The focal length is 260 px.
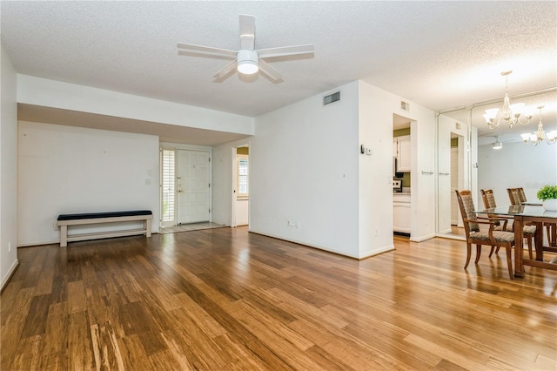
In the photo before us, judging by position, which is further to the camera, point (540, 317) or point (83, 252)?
point (83, 252)

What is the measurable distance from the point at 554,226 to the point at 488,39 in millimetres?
3004

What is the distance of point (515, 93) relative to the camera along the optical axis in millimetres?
4449

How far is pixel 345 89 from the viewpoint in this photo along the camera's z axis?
4168mm

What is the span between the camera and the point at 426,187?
5.40 meters

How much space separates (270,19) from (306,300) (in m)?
2.72

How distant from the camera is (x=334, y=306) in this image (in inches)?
96.3

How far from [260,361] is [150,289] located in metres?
1.74

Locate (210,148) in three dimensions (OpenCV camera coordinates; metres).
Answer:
(-2.08, -1.13, 7.96)

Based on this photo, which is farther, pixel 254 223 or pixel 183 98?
pixel 254 223

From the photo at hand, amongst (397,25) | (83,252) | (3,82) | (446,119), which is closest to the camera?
(397,25)

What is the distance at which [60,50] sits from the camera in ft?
10.2

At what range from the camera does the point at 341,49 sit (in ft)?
9.93

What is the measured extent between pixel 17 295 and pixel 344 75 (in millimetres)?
4667

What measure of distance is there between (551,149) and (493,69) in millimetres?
2292

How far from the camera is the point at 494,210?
3650 mm

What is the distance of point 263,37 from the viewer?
2730 mm

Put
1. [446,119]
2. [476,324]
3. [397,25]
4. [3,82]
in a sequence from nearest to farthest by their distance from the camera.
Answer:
[476,324], [397,25], [3,82], [446,119]

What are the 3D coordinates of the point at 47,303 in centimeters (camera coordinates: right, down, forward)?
(-224, 114, 253)

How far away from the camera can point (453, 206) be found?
6.79m

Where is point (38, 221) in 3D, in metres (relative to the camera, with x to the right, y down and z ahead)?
(-4.61, 0.69, 5.03)

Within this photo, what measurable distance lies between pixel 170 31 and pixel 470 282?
428 centimetres

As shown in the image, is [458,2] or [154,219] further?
[154,219]
